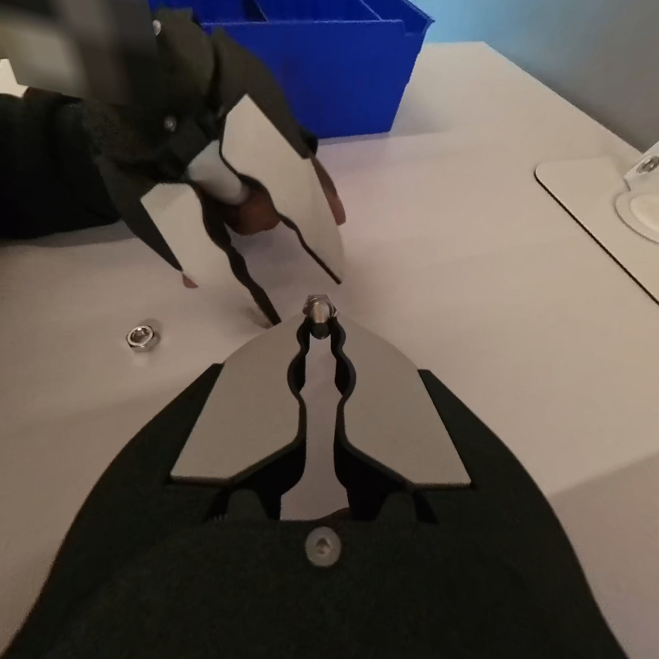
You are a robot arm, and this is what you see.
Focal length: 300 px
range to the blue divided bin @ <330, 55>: 11 in
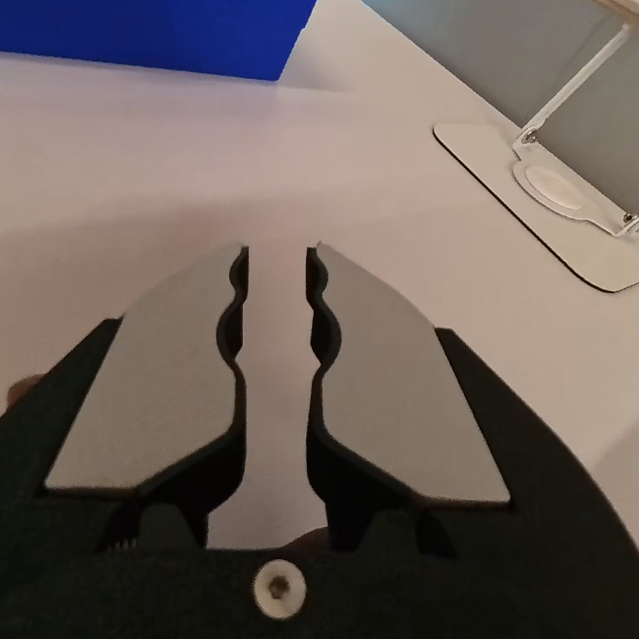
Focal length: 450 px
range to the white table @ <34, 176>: 8 in
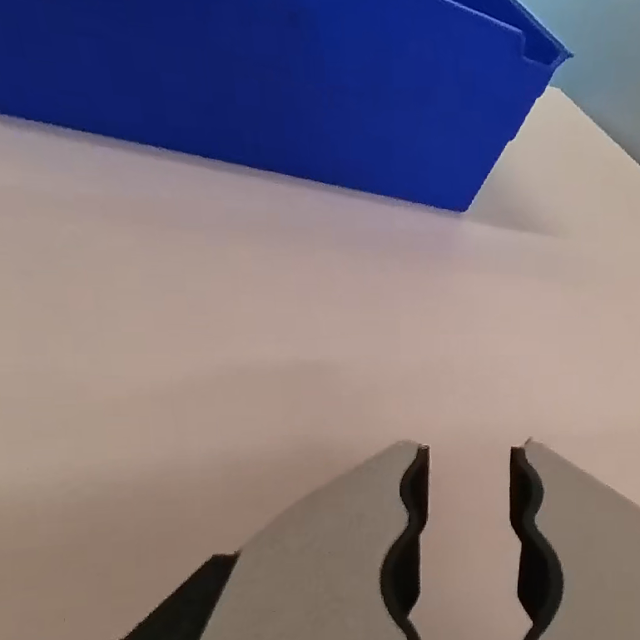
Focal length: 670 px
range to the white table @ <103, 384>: 9 in
